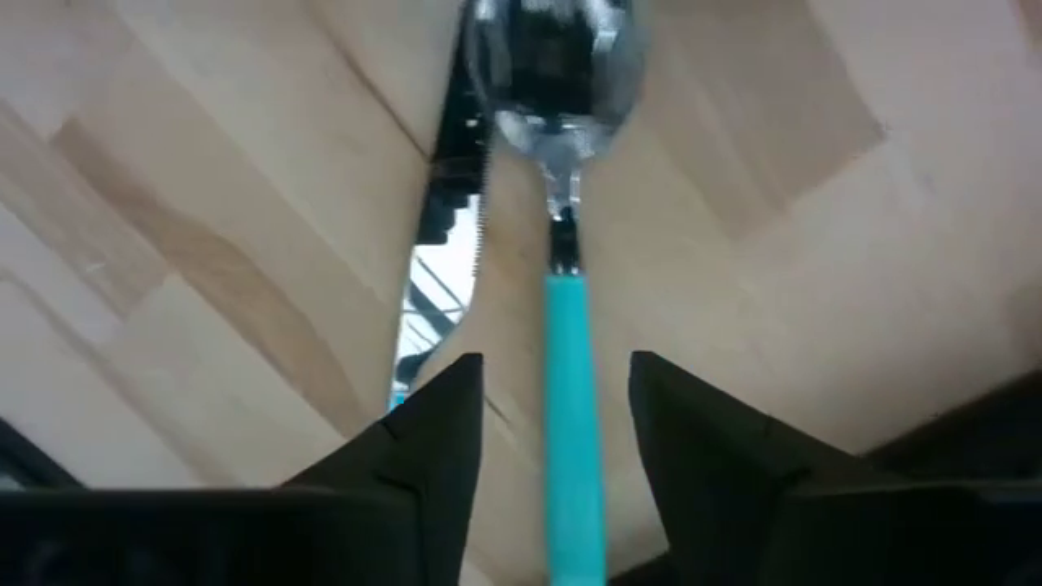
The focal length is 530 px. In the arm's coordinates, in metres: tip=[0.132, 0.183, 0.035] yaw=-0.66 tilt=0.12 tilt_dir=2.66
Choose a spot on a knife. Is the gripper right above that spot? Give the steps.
Knife: at (448, 244)
Going straight down, the gripper lands at: (574, 300)
Gap right in the image: about -0.035 m
Gap up in the image: about 0.014 m
Image right, in the arm's axes = (cos(yaw), sin(yaw)) = (cos(-0.66), sin(-0.66)) = (0.790, -0.613)
Image up, in the arm's axes = (-sin(yaw), cos(yaw)) = (0.613, 0.790)
Move = gap right * image right + gap up * image up = -0.035 * (0.790, -0.613) + 0.014 * (0.613, 0.790) = (-0.019, 0.033) m
Target = tip + move = (0.132, 0.183) + (-0.019, 0.033) = (0.113, 0.216) m
Length of the move = sqrt((-0.019)^2 + 0.033^2) = 0.038 m
Lined up (within 0.02 m)? 0.038 >= 0.02, so no
